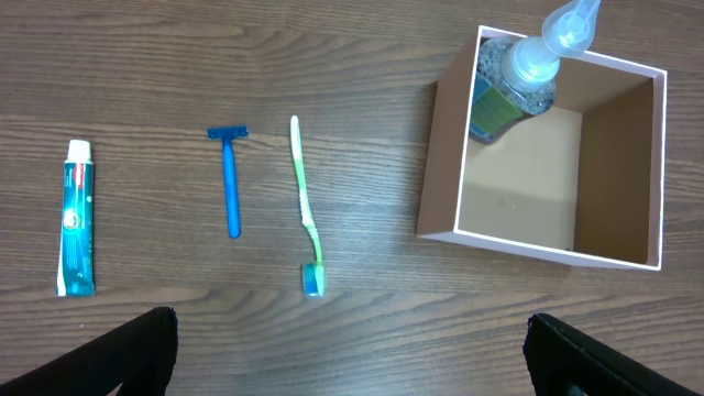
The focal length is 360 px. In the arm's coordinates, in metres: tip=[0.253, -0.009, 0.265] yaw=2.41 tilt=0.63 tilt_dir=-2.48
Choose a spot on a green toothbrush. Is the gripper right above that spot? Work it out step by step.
Green toothbrush: pixel (314, 268)
Going straight down, the gripper lands at: (316, 275)
Offset right in the picture ≈ -0.003 m
Offset up in the picture ≈ 0.006 m
Picture right, in the arm's axes = (cos(yaw), sin(yaw)) = (cos(2.41), sin(2.41)) = (-0.744, 0.668)
Picture up, in the arm's axes = (-sin(yaw), cos(yaw)) = (-0.668, -0.744)
Move = offset right * picture right + offset up * picture up = -0.003 * (-0.744, 0.668) + 0.006 * (-0.668, -0.744) = (-0.002, -0.006) m
Goal = tip + move = (0.253, -0.009) + (-0.002, -0.006) = (0.251, -0.015) m
Length of the move = sqrt((-0.002)^2 + (-0.006)^2) = 0.006 m
Lined up (within 0.02 m)? 0.006 < 0.02, so yes
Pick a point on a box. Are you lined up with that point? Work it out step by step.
Box: pixel (548, 196)
Going straight down, the gripper lands at: (316, 275)
Offset right in the picture ≈ 0.265 m
Offset up in the picture ≈ 0.088 m
Picture right, in the arm's axes = (cos(yaw), sin(yaw)) = (cos(2.41), sin(2.41)) = (-0.744, 0.668)
Picture up, in the arm's axes = (-sin(yaw), cos(yaw)) = (-0.668, -0.744)
Move = offset right * picture right + offset up * picture up = 0.265 * (-0.744, 0.668) + 0.088 * (-0.668, -0.744) = (-0.256, 0.112) m
Goal = tip + move = (0.253, -0.009) + (-0.256, 0.112) = (-0.003, 0.103) m
Length of the move = sqrt((-0.256)^2 + 0.112^2) = 0.279 m
Lined up (within 0.02 m)? 0.279 >= 0.02, so no
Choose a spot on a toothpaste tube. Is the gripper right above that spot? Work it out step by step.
Toothpaste tube: pixel (74, 278)
Going straight down, the gripper lands at: (316, 275)
Offset right in the picture ≈ -0.224 m
Offset up in the picture ≈ -0.005 m
Picture right, in the arm's axes = (cos(yaw), sin(yaw)) = (cos(2.41), sin(2.41)) = (-0.744, 0.668)
Picture up, in the arm's axes = (-sin(yaw), cos(yaw)) = (-0.668, -0.744)
Move = offset right * picture right + offset up * picture up = -0.224 * (-0.744, 0.668) + (-0.005) * (-0.668, -0.744) = (0.170, -0.146) m
Goal = tip + move = (0.253, -0.009) + (0.170, -0.146) = (0.423, -0.155) m
Length of the move = sqrt(0.170^2 + (-0.146)^2) = 0.224 m
Lined up (within 0.02 m)? 0.224 >= 0.02, so no
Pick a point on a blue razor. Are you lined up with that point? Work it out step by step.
Blue razor: pixel (223, 133)
Going straight down, the gripper lands at: (316, 275)
Offset right in the picture ≈ -0.099 m
Offset up in the picture ≈ 0.143 m
Picture right, in the arm's axes = (cos(yaw), sin(yaw)) = (cos(2.41), sin(2.41)) = (-0.744, 0.668)
Picture up, in the arm's axes = (-sin(yaw), cos(yaw)) = (-0.668, -0.744)
Move = offset right * picture right + offset up * picture up = -0.099 * (-0.744, 0.668) + 0.143 * (-0.668, -0.744) = (-0.022, -0.173) m
Goal = tip + move = (0.253, -0.009) + (-0.022, -0.173) = (0.231, -0.182) m
Length of the move = sqrt((-0.022)^2 + (-0.173)^2) = 0.174 m
Lined up (within 0.02 m)? 0.174 >= 0.02, so no
